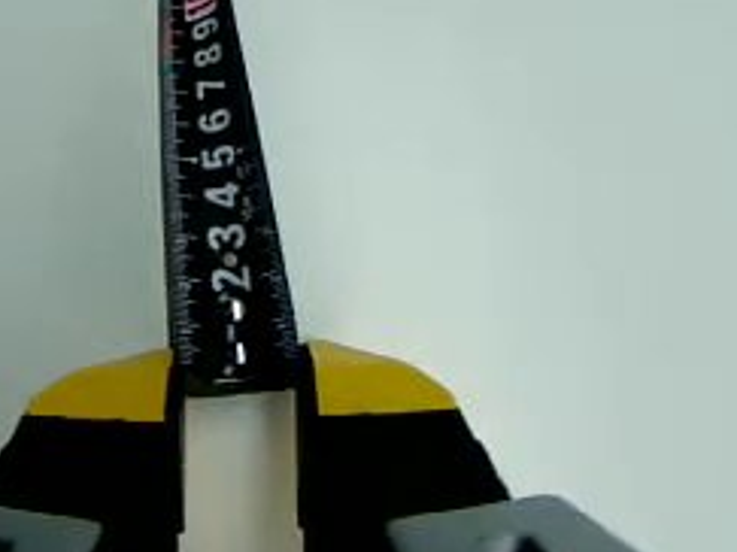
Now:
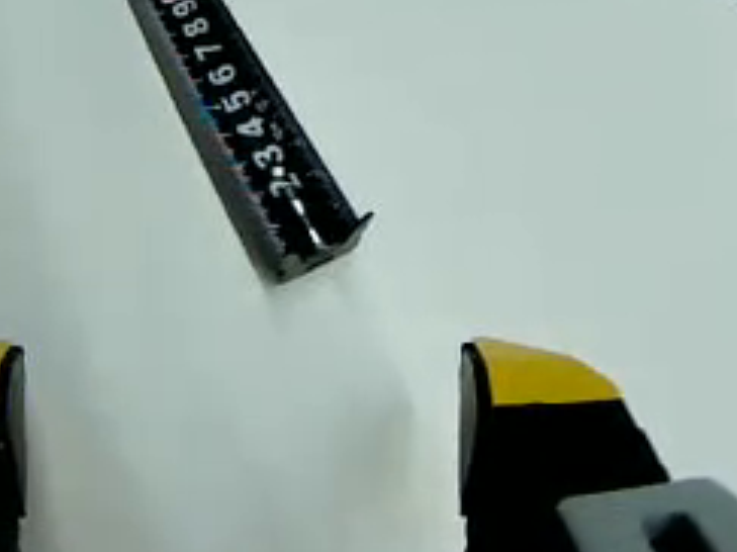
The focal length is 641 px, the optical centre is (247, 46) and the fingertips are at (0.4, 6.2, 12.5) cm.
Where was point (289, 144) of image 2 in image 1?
[256, 228]
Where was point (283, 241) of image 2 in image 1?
[199, 346]
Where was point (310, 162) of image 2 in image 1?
[272, 259]
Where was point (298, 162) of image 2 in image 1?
[258, 254]
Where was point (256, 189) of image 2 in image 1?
[193, 274]
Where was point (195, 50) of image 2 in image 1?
[197, 84]
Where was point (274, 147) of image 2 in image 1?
[238, 226]
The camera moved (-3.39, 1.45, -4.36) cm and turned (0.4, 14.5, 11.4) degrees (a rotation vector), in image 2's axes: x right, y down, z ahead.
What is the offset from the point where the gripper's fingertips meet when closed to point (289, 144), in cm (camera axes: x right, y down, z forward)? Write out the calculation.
Match in image 1: (256, 228)
Lens distortion: small
Without the rotation = (256, 228) rotated by (-0.4, -14.5, -11.4) degrees = (130, 248)
Shift in x = 130 - 289 = -159 px
Pixels from centre = 130 - 247 = -117 px
Depth = (focal length * move right - pixels from centre * move ahead) / shift = (641 * (-3.39) - (-117) * (-4.36)) / (-159) = (-2172.99 - 510.12) / (-159) = -2683.11 / (-159) = 16.9 cm
Right of the camera = (x - centre x) * depth / focal length = (289 - 247) * 16.9 / 641 = 1.1 cm
Down from the camera = (y - centre y) * depth / focal length = (144 - 46) * 16.9 / 641 = 2.6 cm
From the fingertips = (right, down, depth) - fingertips = (1.1, 2.6, 16.9) - (0.4, 6.2, 12.5) = (0.7, -3.6, 4.4) cm
If I closed now, would that point be between the fingertips? no
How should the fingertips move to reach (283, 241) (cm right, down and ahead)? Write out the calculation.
Match in image 1: (199, 346)
Lens distortion: large, but it has little effect on this depth
Without the rotation = (199, 346) rotated by (-0.4, -14.5, -11.4) degrees = (95, 384)
Shift in x = 95 - 283 = -188 px
Pixels from centre = 95 - 247 = -152 px
Depth = (focal length * move right - pixels from centre * move ahead) / shift = (641 * (-3.39) - (-152) * (-4.36)) / (-188) = (-2172.99 - 662.72) / (-188) = -2835.71 / (-188) = 15.1 cm
Right of the camera = (x - centre x) * depth / focal length = (283 - 247) * 15.1 / 641 = 0.8 cm
Down from the camera = (y - centre y) * depth / focal length = (241 - 46) * 15.1 / 641 = 4.6 cm
From the fingertips = (right, down, depth) - fingertips = (0.8, 4.6, 15.1) - (0.4, 6.2, 12.5) = (0.4, -1.6, 2.6) cm
If I closed now, would that point be between the fingertips? no
